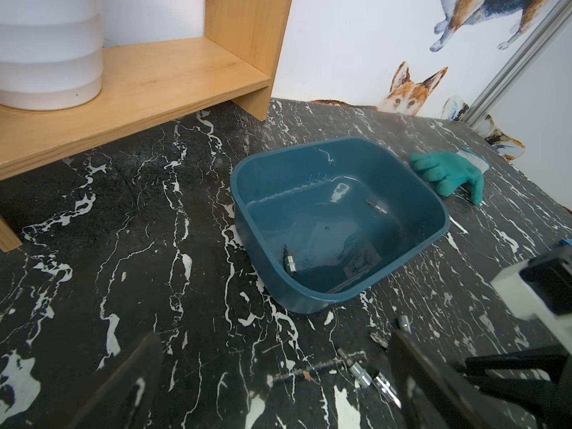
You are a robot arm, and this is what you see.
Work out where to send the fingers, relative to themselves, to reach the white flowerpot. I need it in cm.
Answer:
left by 17.8 centimeters / up by 10.7 centimeters / forward by 13.7 centimeters
